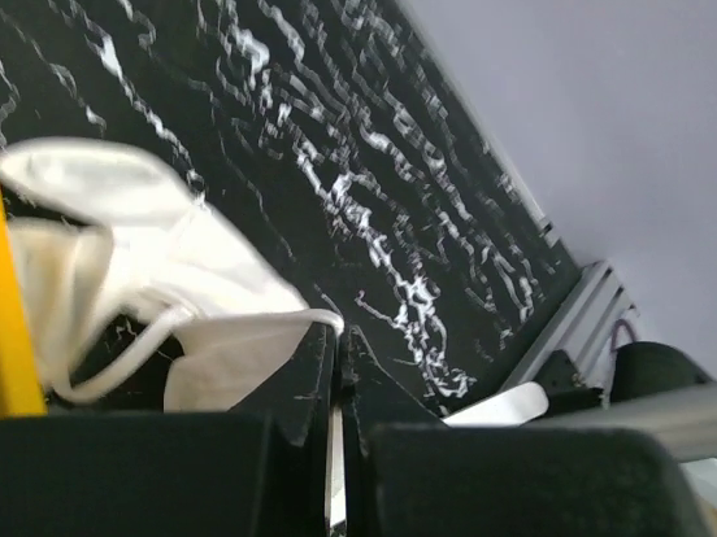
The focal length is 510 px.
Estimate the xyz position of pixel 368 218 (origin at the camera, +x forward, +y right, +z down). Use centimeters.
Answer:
(44.1, 0.8, -4.3)

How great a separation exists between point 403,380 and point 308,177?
33.5 centimetres

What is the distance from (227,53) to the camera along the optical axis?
1.350 ft

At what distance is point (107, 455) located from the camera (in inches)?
1.25

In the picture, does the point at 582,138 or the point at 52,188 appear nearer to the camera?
the point at 52,188

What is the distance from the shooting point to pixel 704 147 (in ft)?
1.88

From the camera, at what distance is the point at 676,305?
0.66 metres

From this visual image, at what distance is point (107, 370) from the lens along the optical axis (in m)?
0.26

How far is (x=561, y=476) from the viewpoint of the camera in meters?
0.03

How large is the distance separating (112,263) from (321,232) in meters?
0.17

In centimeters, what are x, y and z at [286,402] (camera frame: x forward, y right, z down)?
(8.8, -1.3, 2.3)

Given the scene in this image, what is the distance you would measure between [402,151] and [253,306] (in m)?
0.27

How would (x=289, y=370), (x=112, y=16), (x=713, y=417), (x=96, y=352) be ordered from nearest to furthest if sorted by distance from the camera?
(x=289, y=370) → (x=713, y=417) → (x=96, y=352) → (x=112, y=16)

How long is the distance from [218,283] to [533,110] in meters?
0.53

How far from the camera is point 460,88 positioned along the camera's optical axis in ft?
2.04

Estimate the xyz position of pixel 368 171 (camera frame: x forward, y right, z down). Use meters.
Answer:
(0.463, 0.009, -0.088)

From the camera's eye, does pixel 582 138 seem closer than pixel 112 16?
No

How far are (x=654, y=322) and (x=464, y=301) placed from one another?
0.37 meters

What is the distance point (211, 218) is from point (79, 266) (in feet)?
0.28

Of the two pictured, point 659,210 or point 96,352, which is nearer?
point 96,352

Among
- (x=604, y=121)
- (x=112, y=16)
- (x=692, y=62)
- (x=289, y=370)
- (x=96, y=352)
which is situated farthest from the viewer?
(x=604, y=121)

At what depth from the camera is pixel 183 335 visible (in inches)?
10.33

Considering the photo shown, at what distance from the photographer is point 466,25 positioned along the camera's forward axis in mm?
675
